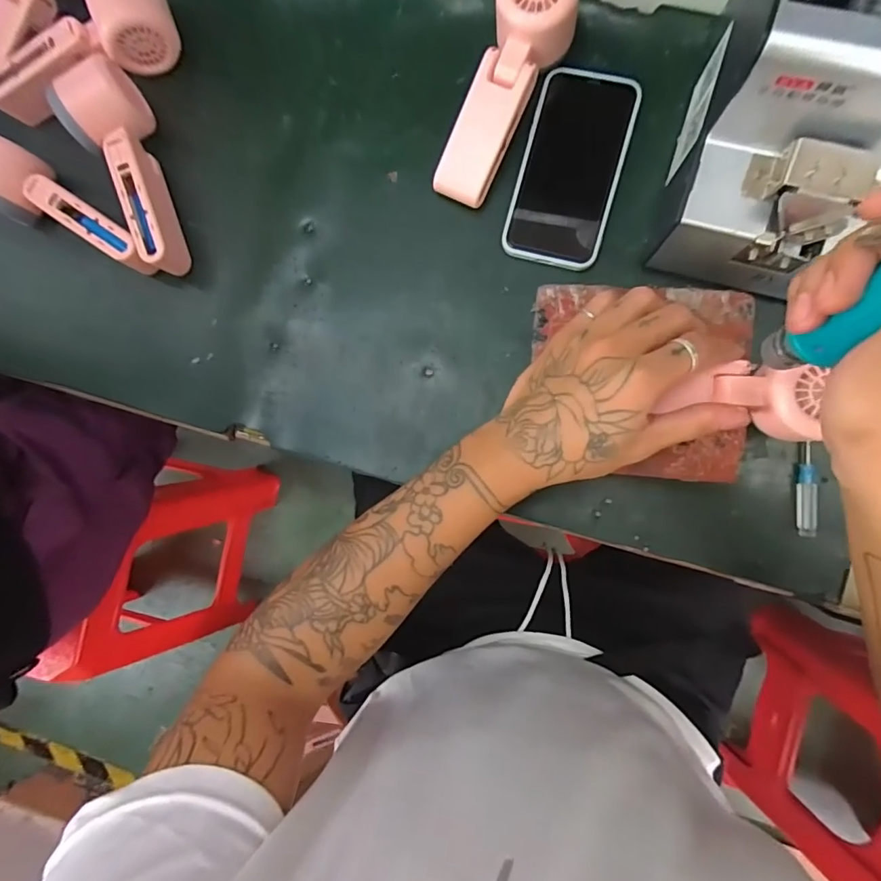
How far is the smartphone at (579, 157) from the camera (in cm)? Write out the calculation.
Edges: (598, 72), (547, 265)
True size across the line of sight ~ 15.4 cm
Size in the image = sqrt((598 - 547)**2 + (265 - 72)**2) = 200 px
Focal length ~ 490 px
Distance = focal length * true size / size in the image = 490 * 15.4 / 200 = 37.7 cm
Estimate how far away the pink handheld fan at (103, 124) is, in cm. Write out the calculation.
Edges: (70, 68), (190, 269)
True size across the line of sight ~ 18.6 cm
Size in the image = sqrt((190 - 70)**2 + (269 - 68)**2) = 234 px
Distance = focal length * true size / size in the image = 490 * 18.6 / 234 = 38.9 cm
